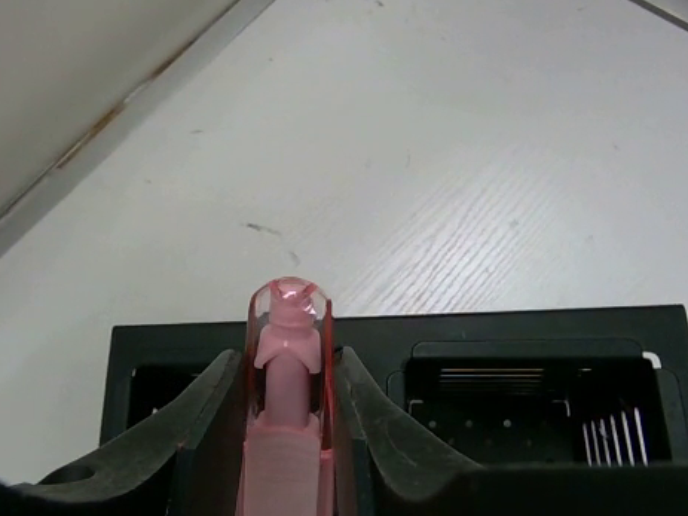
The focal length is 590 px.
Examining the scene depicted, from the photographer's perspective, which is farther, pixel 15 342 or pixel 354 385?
pixel 15 342

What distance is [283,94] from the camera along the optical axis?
0.391m

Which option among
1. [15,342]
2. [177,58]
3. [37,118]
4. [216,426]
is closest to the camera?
[216,426]

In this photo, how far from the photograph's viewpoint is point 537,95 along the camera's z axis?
0.365 m

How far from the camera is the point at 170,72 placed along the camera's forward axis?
41.8 cm

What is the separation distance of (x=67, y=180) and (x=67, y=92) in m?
0.058

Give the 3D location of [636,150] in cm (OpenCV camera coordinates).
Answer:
(16.6, -6.0, 34.4)

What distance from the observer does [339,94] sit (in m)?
0.385

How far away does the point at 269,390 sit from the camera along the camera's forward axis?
0.494 feet

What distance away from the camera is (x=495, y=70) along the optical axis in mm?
375

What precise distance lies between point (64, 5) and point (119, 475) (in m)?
0.351

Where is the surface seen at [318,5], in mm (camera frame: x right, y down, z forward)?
(-18, -174, 413)

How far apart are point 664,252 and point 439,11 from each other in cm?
20.7

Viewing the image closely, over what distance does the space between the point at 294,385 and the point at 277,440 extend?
1.6 cm

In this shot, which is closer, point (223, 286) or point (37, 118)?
point (223, 286)

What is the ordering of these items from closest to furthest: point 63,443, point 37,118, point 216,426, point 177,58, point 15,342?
point 216,426
point 63,443
point 15,342
point 37,118
point 177,58

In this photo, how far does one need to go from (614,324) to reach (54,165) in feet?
1.226

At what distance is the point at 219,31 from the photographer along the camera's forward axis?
42.3cm

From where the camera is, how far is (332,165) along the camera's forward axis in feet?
1.204

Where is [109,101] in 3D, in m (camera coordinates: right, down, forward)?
(-0.167, -0.111, 0.413)

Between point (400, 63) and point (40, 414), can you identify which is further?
point (400, 63)

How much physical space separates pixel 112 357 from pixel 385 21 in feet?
0.980

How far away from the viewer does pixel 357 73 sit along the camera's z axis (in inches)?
15.30
